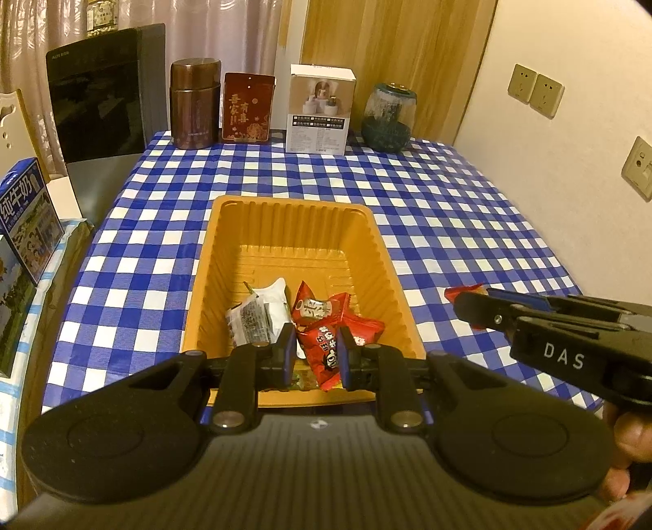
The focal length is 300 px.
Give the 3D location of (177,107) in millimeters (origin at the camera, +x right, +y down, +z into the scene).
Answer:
(-297, -320, 538)

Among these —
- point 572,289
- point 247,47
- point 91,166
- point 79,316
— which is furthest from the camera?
point 247,47

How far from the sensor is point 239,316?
300 millimetres

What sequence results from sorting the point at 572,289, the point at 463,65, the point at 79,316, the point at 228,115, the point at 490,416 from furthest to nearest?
the point at 463,65
the point at 228,115
the point at 572,289
the point at 79,316
the point at 490,416

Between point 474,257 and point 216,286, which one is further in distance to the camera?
point 474,257

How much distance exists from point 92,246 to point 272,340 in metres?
0.317

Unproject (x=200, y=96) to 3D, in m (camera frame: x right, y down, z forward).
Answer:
(-0.243, -0.335, 0.536)

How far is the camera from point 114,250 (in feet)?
1.203

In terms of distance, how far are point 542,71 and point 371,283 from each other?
667 millimetres

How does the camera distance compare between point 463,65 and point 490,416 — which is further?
point 463,65

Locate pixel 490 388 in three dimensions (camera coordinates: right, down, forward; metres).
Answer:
(0.049, 0.037, 0.070)

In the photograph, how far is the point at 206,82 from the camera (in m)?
0.524

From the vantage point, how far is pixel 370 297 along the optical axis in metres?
0.357

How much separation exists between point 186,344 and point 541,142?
0.773 meters

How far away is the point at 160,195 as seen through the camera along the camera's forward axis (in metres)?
0.472

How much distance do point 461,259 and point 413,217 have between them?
11.9 cm

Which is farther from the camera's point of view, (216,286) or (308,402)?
(216,286)

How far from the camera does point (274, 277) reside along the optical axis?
38.6 centimetres

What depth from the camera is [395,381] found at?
77mm

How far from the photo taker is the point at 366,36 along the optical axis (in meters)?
0.585

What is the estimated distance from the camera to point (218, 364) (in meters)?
0.091

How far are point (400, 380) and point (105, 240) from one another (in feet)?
1.496

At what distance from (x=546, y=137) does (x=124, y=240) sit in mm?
855
